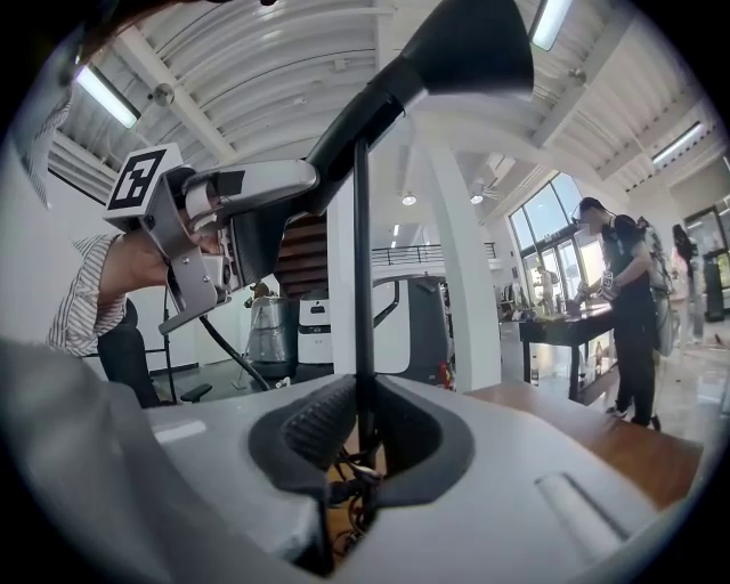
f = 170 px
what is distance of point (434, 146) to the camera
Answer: 44.1 in.
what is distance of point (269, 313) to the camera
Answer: 81.1 in.
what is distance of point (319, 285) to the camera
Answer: 118.2 in.
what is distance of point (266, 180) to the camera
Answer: 3.9 in.
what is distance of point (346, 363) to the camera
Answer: 46.9 in.
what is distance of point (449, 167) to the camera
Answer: 42.4 in.
